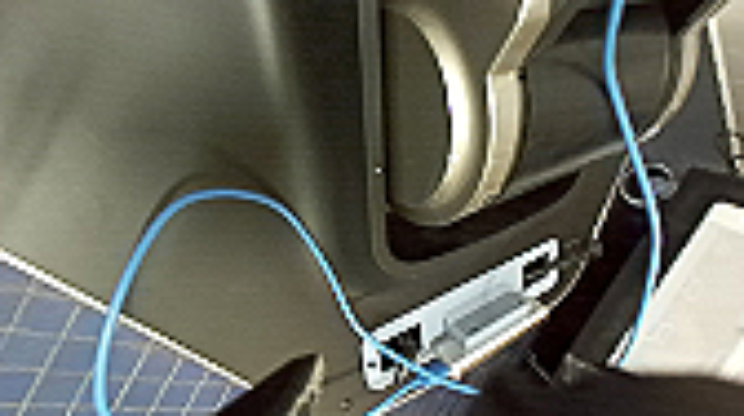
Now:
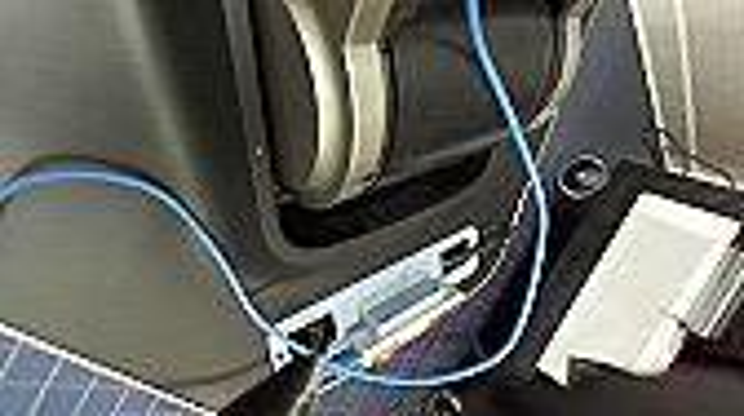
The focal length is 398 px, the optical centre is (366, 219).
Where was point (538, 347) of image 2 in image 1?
[600, 359]
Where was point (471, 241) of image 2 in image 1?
[551, 254]
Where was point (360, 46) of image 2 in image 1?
[502, 75]
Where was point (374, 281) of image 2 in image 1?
[457, 294]
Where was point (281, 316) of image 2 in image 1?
[374, 325]
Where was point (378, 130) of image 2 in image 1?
[508, 153]
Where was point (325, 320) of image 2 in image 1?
[415, 330]
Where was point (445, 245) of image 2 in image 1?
[527, 258]
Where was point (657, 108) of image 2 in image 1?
[728, 109]
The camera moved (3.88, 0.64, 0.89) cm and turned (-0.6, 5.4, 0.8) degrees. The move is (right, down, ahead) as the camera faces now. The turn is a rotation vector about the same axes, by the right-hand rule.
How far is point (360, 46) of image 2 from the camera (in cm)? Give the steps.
Same point in image 1: (502, 75)
Lens distortion: small
Without the rotation = (502, 75) rotated by (0.6, -5.4, -0.8) degrees = (460, 73)
Disparity in x = 460 - 360 = 100 px
Pixels from centre = 460 - 366 = 94 px
Depth = (focal length · move right - pixels from centre · move ahead) / disparity = (398 · 3.88 - 94 · 0.89) / 100 = (1544.24 - 83.66) / 100 = 1460.58 / 100 = 14.6 cm
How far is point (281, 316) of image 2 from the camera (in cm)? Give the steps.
Same point in image 1: (374, 325)
Lens distortion: small
Without the rotation = (374, 325) rotated by (0.6, -5.4, -0.8) degrees = (338, 321)
Disparity in x = 338 - 281 = 57 px
Pixels from centre = 338 - 366 = -28 px
Depth = (focal length · move right - pixels from centre · move ahead) / disparity = (398 · 3.88 - (-28) · 0.89) / 57 = (1544.24 - (-24.92)) / 57 = 1569.16 / 57 = 27.5 cm
